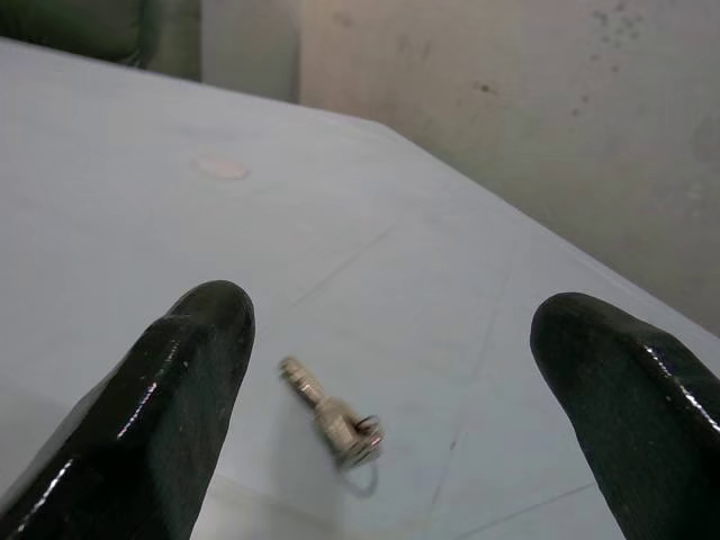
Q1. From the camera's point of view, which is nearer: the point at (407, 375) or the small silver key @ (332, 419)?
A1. the small silver key @ (332, 419)

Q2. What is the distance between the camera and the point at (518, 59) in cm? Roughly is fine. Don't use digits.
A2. eighty-four centimetres

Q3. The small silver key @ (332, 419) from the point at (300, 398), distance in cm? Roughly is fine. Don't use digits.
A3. two centimetres

